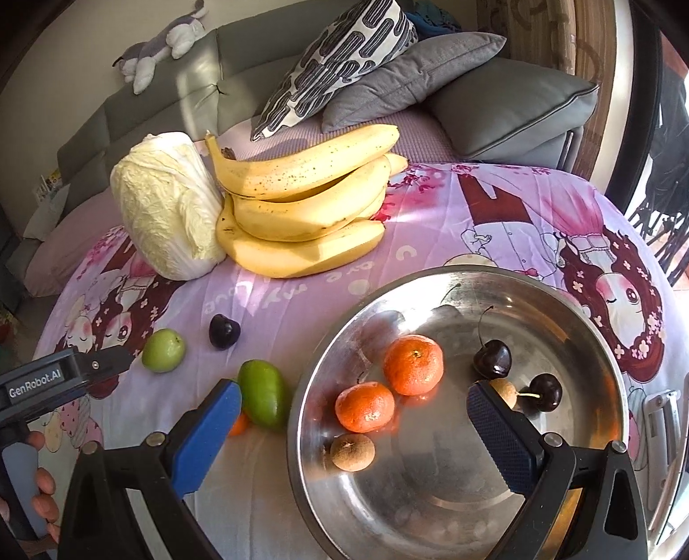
lens-to-cabbage at (167,206) distance (centimeters): 19.6
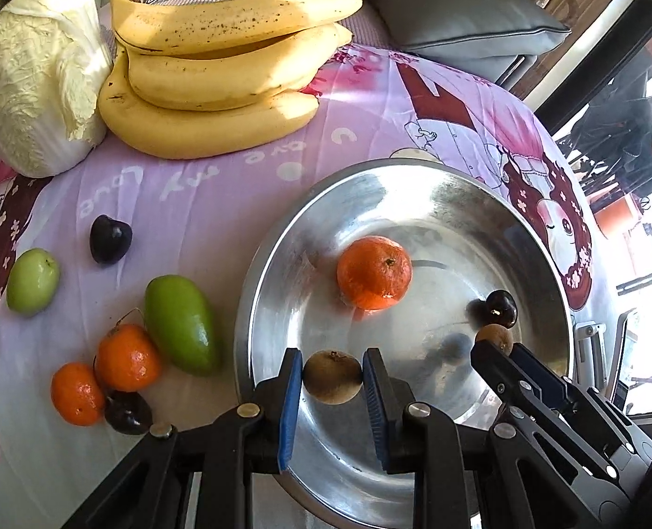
lens-to-pink printed cloth at (200,197) distance (centimeters): 17.1
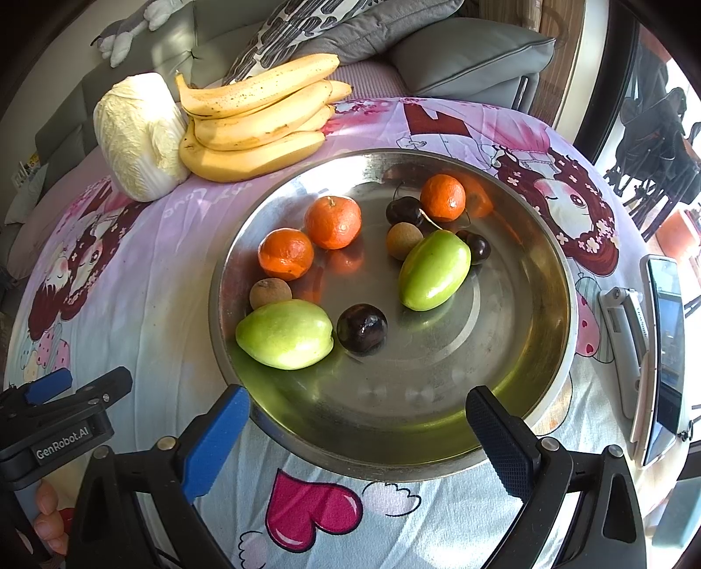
lens-to-metal bowl at (548,280) distance (centimeters): 14.8
